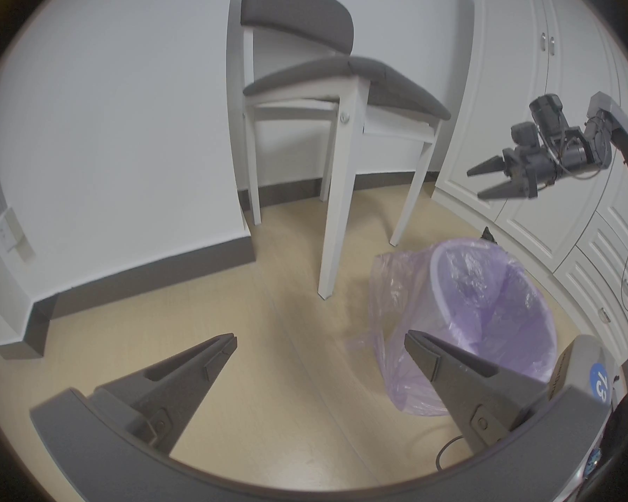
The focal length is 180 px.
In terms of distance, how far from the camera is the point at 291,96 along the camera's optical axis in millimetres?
229

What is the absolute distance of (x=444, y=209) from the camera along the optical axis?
2.887ft

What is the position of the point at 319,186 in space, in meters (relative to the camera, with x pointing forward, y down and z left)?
(0.792, -0.292, -0.027)

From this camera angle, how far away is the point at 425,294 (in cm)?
17.6

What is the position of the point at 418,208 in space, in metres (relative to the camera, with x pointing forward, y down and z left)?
(0.848, -0.217, -0.540)

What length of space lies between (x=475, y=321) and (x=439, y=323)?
0.21 m

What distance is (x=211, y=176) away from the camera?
0.32 meters

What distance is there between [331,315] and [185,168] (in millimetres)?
429

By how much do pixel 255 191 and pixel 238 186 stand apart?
0.12 m

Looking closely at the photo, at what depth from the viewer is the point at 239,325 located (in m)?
0.36

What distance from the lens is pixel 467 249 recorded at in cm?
22.6

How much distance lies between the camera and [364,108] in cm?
18.0

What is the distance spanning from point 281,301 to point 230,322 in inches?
4.93

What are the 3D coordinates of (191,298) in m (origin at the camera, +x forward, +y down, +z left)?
(0.388, 0.119, 0.300)

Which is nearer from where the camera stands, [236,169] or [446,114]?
[446,114]

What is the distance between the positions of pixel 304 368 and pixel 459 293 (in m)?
0.30

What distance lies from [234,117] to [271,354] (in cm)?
65.6

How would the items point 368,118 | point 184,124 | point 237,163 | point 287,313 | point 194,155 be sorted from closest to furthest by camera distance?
point 368,118 < point 184,124 < point 194,155 < point 287,313 < point 237,163

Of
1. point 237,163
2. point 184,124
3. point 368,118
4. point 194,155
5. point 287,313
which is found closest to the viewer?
point 368,118

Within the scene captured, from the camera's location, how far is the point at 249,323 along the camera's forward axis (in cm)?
36.6

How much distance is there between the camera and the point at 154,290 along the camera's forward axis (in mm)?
381

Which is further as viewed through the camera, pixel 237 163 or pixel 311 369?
pixel 237 163

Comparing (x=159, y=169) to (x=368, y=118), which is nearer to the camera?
(x=368, y=118)
